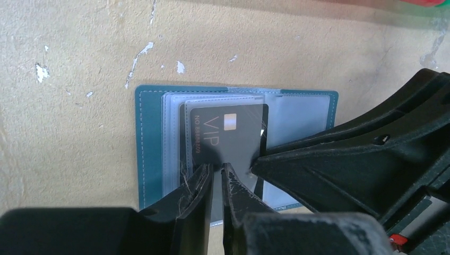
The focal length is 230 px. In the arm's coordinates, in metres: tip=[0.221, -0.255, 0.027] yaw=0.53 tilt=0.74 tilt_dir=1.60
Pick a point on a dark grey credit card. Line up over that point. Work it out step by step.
Dark grey credit card: pixel (228, 138)
Going straight down, the gripper lands at: (207, 160)
Error right in the image ≈ 0.011 m
Error up in the image ≈ 0.018 m
Image right, in the arm's axes = (cos(yaw), sin(yaw)) = (cos(0.53), sin(0.53)) = (0.863, 0.506)
Image up, in the arm's axes = (-sin(yaw), cos(yaw)) = (-0.506, 0.863)
Move = error right * image right + error up * image up = 0.011 * (0.863, 0.506) + 0.018 * (-0.506, 0.863) = (0.000, 0.021) m
New position = tip + move = (0.221, -0.255) + (0.000, 0.021) = (0.221, -0.234) m
Distance to move = sqrt(0.000^2 + 0.021^2) = 0.021 m
Lined up before moving (within 0.02 m)? 0.021 >= 0.02, so no
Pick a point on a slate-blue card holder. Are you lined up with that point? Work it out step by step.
Slate-blue card holder: pixel (151, 149)
Going straight down, the gripper lands at: (207, 160)
Error right in the image ≈ -0.038 m
Error up in the image ≈ 0.013 m
Image right, in the arm's axes = (cos(yaw), sin(yaw)) = (cos(0.53), sin(0.53)) = (0.863, 0.506)
Image up, in the arm's axes = (-sin(yaw), cos(yaw)) = (-0.506, 0.863)
Move = error right * image right + error up * image up = -0.038 * (0.863, 0.506) + 0.013 * (-0.506, 0.863) = (-0.039, -0.008) m
New position = tip + move = (0.221, -0.255) + (-0.039, -0.008) = (0.182, -0.263) m
Distance to move = sqrt((-0.039)^2 + (-0.008)^2) = 0.040 m
Lined up (within 0.02 m)? 0.040 >= 0.02, so no
